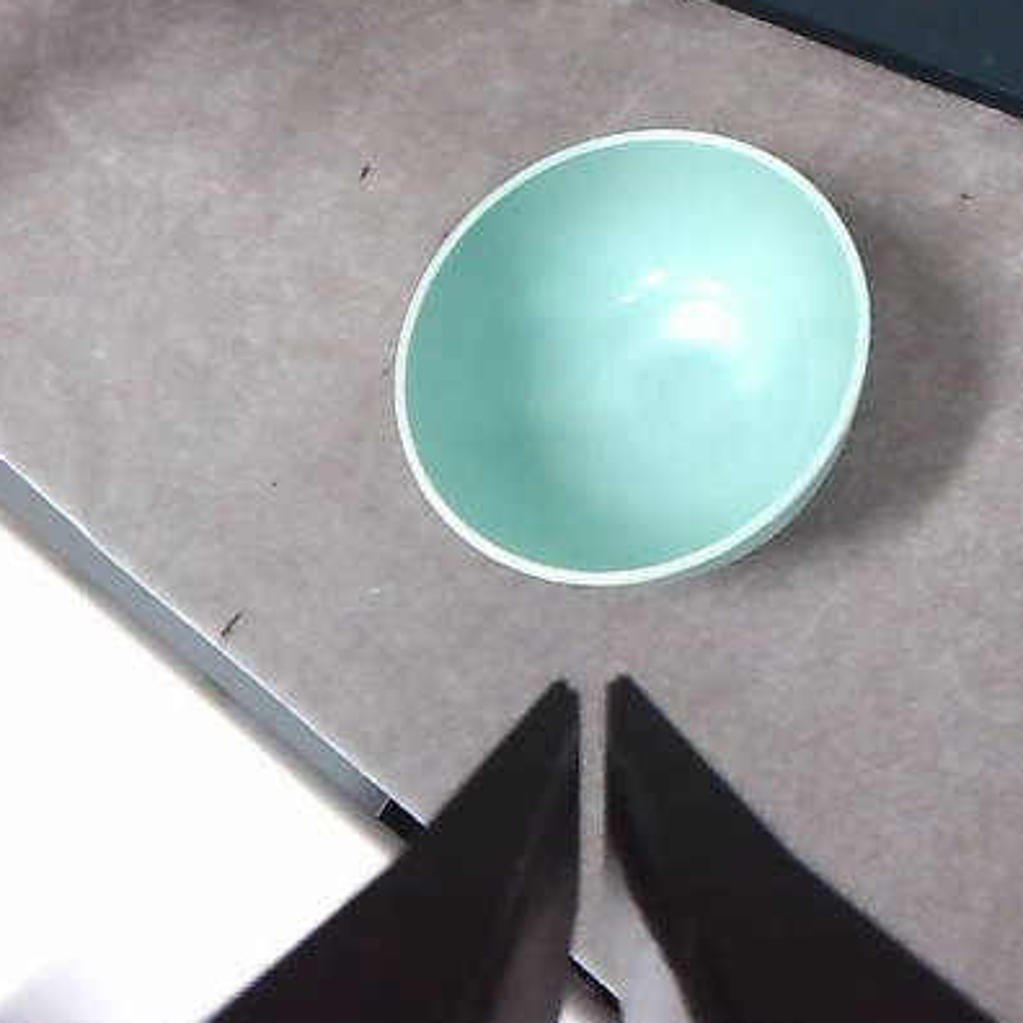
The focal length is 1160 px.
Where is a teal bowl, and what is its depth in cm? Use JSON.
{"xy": [636, 337], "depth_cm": 33.3}
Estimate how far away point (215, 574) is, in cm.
36.5
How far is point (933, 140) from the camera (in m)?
0.34
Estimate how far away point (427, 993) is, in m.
0.07
